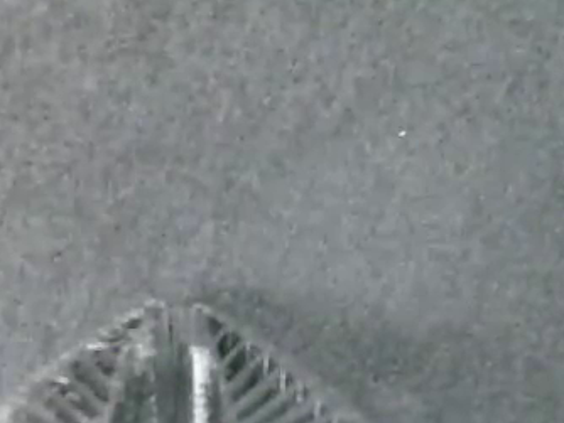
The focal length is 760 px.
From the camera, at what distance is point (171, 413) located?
0.125 m

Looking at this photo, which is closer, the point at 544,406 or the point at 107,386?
the point at 107,386

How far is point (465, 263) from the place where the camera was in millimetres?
145

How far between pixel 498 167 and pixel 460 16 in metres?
0.030

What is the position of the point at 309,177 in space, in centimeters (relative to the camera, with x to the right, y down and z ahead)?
(0.5, -0.6, 14.0)

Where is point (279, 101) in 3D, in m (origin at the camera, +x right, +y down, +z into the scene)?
(0.000, -0.020, 0.140)

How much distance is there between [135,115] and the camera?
13.4 cm

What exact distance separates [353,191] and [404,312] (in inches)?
0.95

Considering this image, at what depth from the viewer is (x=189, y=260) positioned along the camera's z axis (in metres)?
0.134

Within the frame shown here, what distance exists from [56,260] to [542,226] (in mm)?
90

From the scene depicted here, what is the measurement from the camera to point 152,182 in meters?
0.134

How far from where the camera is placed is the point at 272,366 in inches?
4.36

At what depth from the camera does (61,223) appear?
13.0 centimetres

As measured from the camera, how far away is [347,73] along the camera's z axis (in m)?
0.143

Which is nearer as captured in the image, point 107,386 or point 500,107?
point 107,386

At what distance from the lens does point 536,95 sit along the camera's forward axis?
0.151m

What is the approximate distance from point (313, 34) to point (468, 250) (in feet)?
0.162

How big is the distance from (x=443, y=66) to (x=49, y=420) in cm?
9.5

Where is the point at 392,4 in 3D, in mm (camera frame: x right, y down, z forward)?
(20, -39, 146)

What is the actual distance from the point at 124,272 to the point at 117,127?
0.084ft
